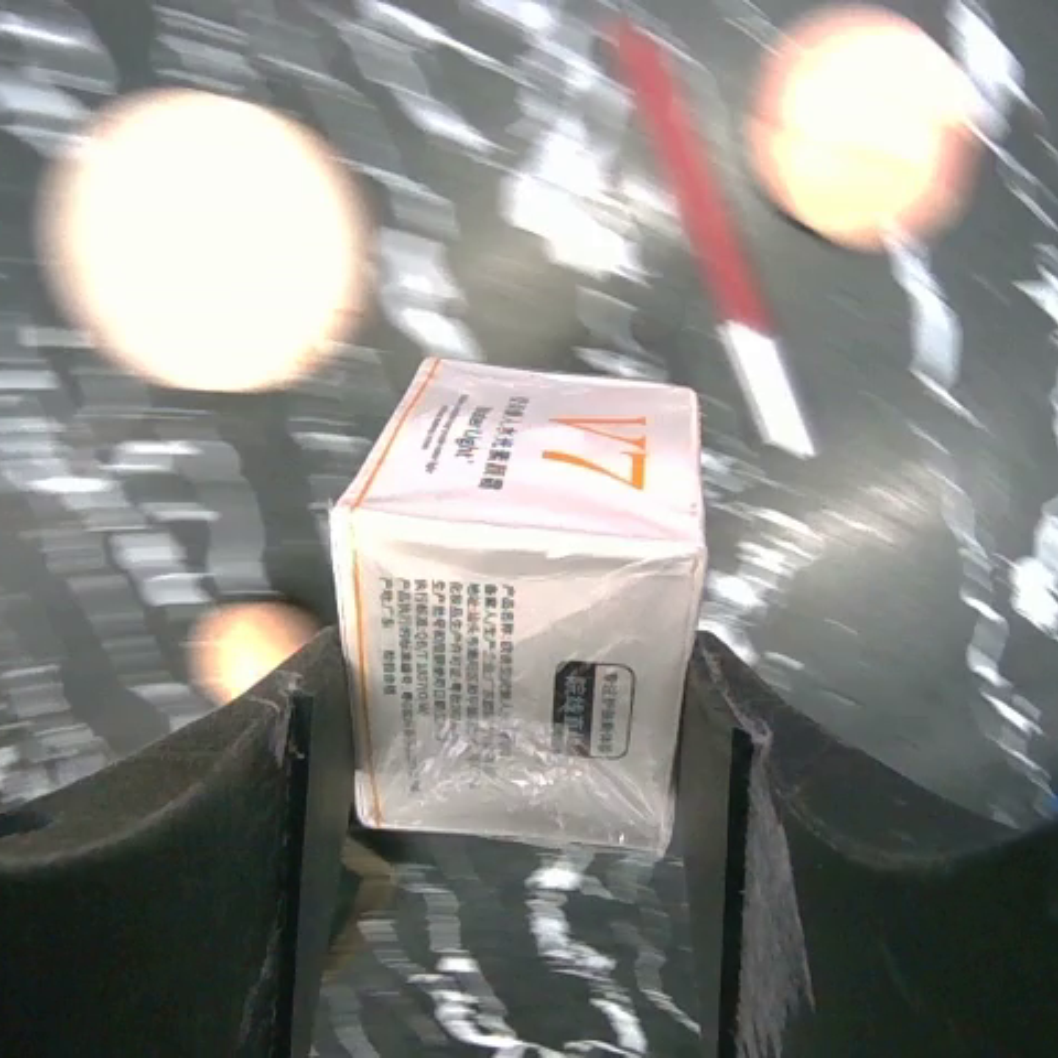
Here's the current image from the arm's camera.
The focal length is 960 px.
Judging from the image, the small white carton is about 2.9 in long.
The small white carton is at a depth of 4.8 in.
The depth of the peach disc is 11.5 in.
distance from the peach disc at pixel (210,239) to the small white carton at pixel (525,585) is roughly 8.7 in
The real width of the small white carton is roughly 1.9 in.
